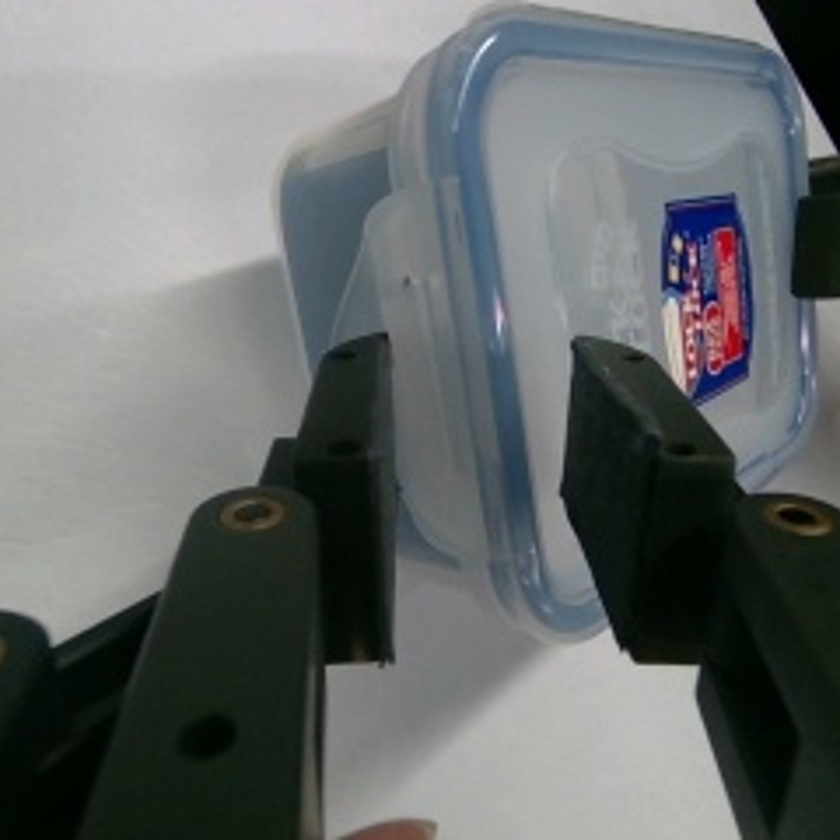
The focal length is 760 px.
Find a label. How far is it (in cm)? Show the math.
Pixel: (705, 257)
Edges: (707, 201), (707, 400)
Size in pixels = 400 - 201 = 199 px
Actual size ≈ 3.6 cm
Depth = focal length × actual size / size in pixels = 760 × 3.6 / 199 = 13.7 cm
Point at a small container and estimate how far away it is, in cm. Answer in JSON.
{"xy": [551, 201], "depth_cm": 10.4}
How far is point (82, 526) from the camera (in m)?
0.12
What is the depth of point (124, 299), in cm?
13.6
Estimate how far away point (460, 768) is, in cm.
14.7
